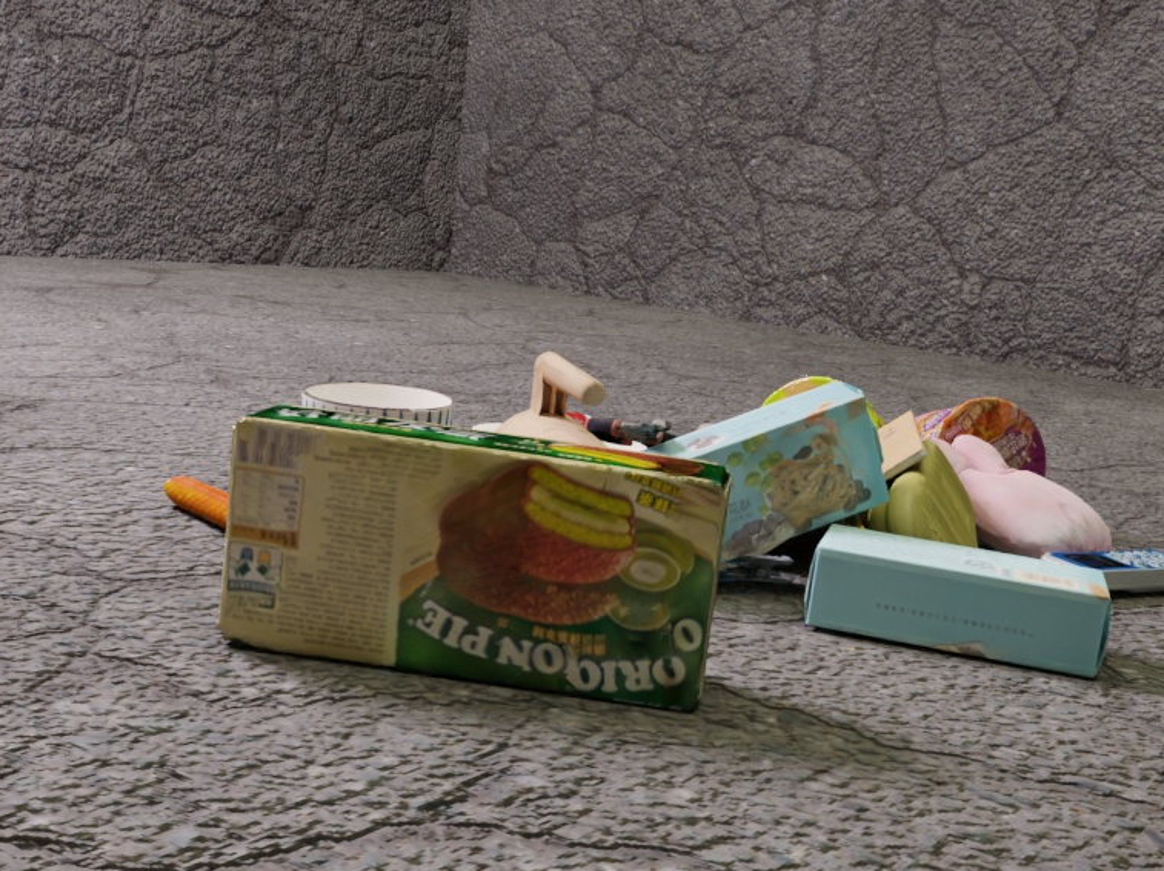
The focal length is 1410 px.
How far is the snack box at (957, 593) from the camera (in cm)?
84.4
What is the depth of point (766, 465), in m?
0.871
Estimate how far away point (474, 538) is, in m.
0.662
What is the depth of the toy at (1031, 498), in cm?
109.6
